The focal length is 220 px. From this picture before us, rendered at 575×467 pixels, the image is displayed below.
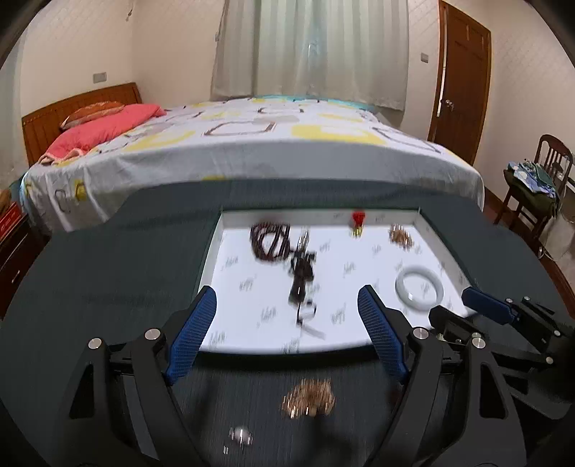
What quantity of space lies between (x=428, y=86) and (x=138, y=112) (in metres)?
2.37

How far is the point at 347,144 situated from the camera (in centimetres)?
48.3

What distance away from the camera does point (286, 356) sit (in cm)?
15.6

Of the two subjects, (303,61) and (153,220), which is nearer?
(153,220)

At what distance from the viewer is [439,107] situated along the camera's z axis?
59.49 inches

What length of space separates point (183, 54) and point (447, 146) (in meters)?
2.68

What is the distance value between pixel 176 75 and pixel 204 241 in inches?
77.94

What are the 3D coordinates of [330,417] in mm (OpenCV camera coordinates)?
(35, 152, 133)

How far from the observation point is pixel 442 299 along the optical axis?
0.22 m

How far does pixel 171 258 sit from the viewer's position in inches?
10.69

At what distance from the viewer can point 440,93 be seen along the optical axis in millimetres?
1423

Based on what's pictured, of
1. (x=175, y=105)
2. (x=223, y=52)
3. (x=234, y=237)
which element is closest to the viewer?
(x=234, y=237)

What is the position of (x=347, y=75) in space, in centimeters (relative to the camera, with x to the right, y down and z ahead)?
(46.8, -123.3, 138.6)

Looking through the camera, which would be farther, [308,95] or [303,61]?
[308,95]

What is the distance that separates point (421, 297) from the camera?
22.6cm

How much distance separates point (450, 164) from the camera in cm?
48.5

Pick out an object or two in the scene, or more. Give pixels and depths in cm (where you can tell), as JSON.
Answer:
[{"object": "white bangle", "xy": [419, 287]}, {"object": "white-lined tray", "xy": [211, 252], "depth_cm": 26.2}, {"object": "red knot charm", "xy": [358, 221], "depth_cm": 32.0}, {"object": "dark tasselled pendant", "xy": [302, 275], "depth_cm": 24.8}, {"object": "wooden door", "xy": [460, 75]}, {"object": "chair", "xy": [528, 196]}]

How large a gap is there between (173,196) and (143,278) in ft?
0.80
